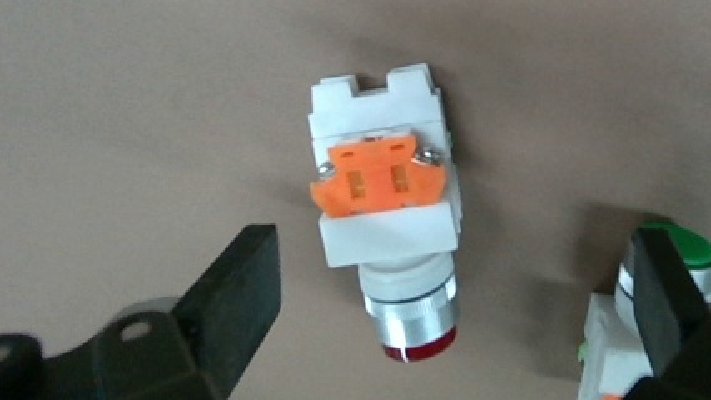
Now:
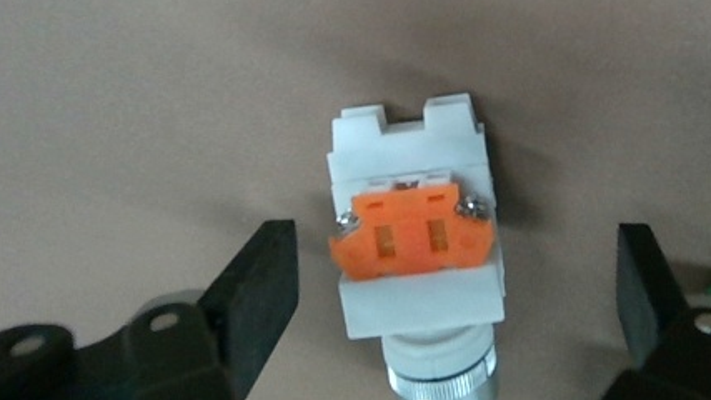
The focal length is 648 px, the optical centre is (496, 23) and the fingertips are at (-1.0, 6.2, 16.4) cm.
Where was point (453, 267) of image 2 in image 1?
[413, 205]
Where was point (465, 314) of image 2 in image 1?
[425, 244]
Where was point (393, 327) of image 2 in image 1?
[366, 257]
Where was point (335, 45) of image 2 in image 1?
[315, 26]
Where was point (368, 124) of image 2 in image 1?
[342, 90]
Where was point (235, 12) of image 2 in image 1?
[230, 0]
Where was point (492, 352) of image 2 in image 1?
[452, 278]
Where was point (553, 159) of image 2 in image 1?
[503, 119]
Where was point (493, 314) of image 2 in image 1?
[449, 244]
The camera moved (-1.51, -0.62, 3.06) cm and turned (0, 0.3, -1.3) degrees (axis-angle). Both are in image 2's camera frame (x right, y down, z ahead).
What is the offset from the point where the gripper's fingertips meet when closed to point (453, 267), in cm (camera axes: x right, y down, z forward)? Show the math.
Same point in image 1: (413, 205)
Lens distortion: small
Without the rotation = (413, 205) rotated by (0, -0.3, 1.3) degrees = (405, 203)
Shift in y = 203 - 267 = -64 px
Pixels from centre = 203 - 23 = 180 px
Depth = (focal length · move down - pixels from centre · move ahead) / shift = (648 · (-0.62) - 180 · 3.06) / (-64) = (-401.76 - 550.8) / (-64) = -952.56 / (-64) = 14.9 cm
Right of the camera = (x - centre x) · depth / focal length = (453 - 496) · 14.9 / 648 = -1.0 cm
Down from the camera = (y - centre y) · depth / focal length = (267 - 23) · 14.9 / 648 = 5.6 cm
From the fingertips = (right, down, depth) - fingertips = (-1.0, 5.6, 14.9) - (-1.0, 6.2, 16.4) = (0.0, -0.6, -1.5) cm
If I closed now, would that point be between the fingertips? yes
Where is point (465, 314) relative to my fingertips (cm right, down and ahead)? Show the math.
Same point in image 1: (425, 244)
Lens distortion: small
Without the rotation = (425, 244) rotated by (0, -0.3, 1.3) degrees = (417, 242)
Shift in y = 242 - 314 = -72 px
Pixels from centre = 242 - 23 = 219 px
Depth = (focal length · move down - pixels from centre · move ahead) / shift = (648 · (-0.62) - 219 · 3.06) / (-72) = (-401.76 - 670.14) / (-72) = -1071.9 / (-72) = 14.9 cm
Right of the camera = (x - centre x) · depth / focal length = (465 - 496) · 14.9 / 648 = -0.7 cm
Down from the camera = (y - centre y) · depth / focal length = (314 - 23) · 14.9 / 648 = 6.7 cm
From the fingertips = (right, down, depth) - fingertips = (-0.7, 6.7, 14.9) - (-1.0, 6.2, 16.4) = (0.3, 0.5, -1.5) cm
If I closed now, would that point be between the fingertips? yes
